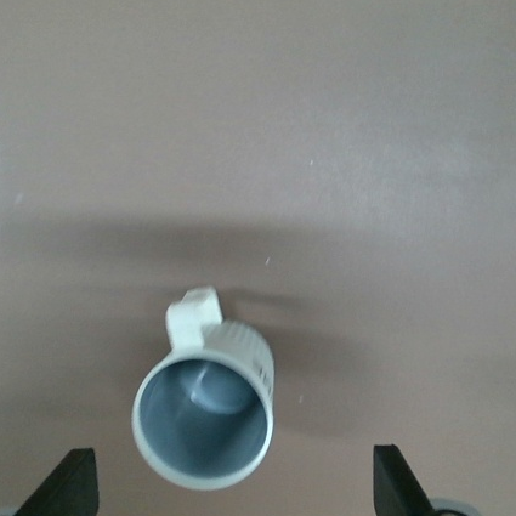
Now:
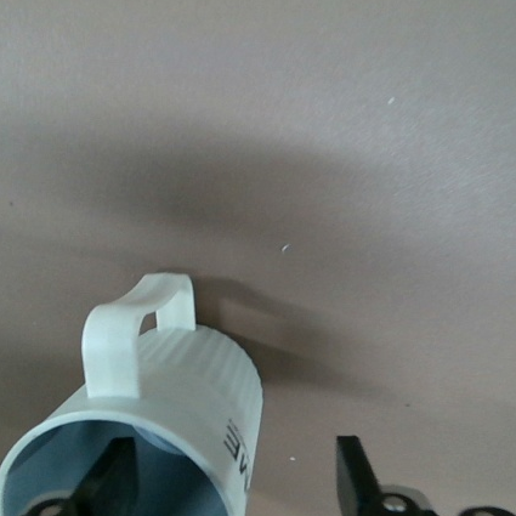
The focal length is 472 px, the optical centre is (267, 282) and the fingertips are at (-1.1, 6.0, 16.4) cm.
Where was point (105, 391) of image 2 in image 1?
[185, 345]
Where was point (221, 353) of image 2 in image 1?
[241, 331]
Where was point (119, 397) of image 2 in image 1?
[193, 347]
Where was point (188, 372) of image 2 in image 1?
[225, 337]
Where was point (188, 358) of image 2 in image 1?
[223, 333]
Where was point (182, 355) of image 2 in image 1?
[219, 332]
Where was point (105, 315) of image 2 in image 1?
[177, 306]
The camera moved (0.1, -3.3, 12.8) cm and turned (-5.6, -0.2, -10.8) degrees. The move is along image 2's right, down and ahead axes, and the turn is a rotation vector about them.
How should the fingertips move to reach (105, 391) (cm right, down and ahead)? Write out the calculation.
Same point in image 1: (185, 345)
Lens distortion: small
With the camera's turn undone = (185, 345) rotated by (5.6, 0.2, 10.8) degrees = (181, 283)
Parallax in y = 283 - 391 = -108 px
Pixels from centre = 283 - 282 = 1 px
Depth = (focal length * move down - pixels from centre * move ahead) / parallax = (472 * (-3.3) - 1 * 12.8) / (-108) = (-1557.6 - 12.8) / (-108) = -1570.4 / (-108) = 14.5 cm
Right of the camera = (x - centre x) * depth / focal length = (105 - 267) * 14.5 / 472 = -5.0 cm
Down from the camera = (y - centre y) * depth / focal length = (391 - 282) * 14.5 / 472 = 3.3 cm
From the fingertips = (right, down, depth) - fingertips = (-5.0, 3.3, 14.5) - (-1.1, 6.0, 16.4) = (-3.9, -2.7, -1.9) cm
Between the fingers? no
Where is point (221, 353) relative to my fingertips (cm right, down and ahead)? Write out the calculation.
Same point in image 1: (241, 331)
Lens distortion: small
With the camera's turn undone = (241, 331) rotated by (5.6, 0.2, 10.8) degrees = (238, 279)
Parallax in y = 279 - 353 = -74 px
Pixels from centre = 279 - 282 = -3 px
Depth = (focal length * move down - pixels from centre * move ahead) / parallax = (472 * (-3.3) - (-3) * 12.8) / (-74) = (-1557.6 - (-38.4)) / (-74) = -1519.2 / (-74) = 20.5 cm
Right of the camera = (x - centre x) * depth / focal length = (221 - 267) * 20.5 / 472 = -2.0 cm
Down from the camera = (y - centre y) * depth / focal length = (353 - 282) * 20.5 / 472 = 3.1 cm
From the fingertips = (right, down, depth) - fingertips = (-2.0, 3.1, 20.5) - (-1.1, 6.0, 16.4) = (-0.9, -2.9, 4.1) cm
Between the fingers? no
